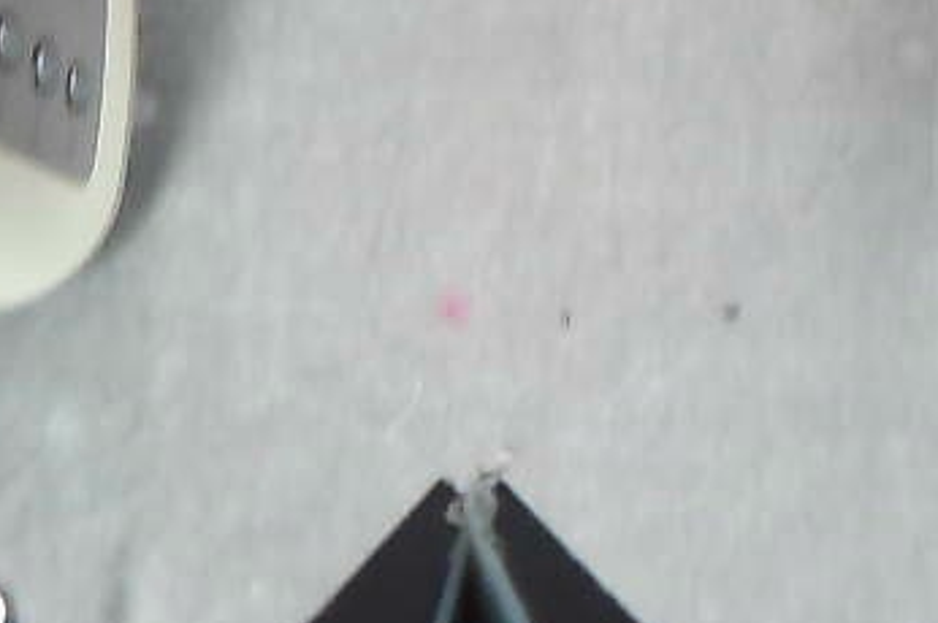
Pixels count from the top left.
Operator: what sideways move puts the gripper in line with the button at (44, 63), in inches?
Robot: 4.7in left
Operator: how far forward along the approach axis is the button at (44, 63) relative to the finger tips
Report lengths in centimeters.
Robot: 21.1cm
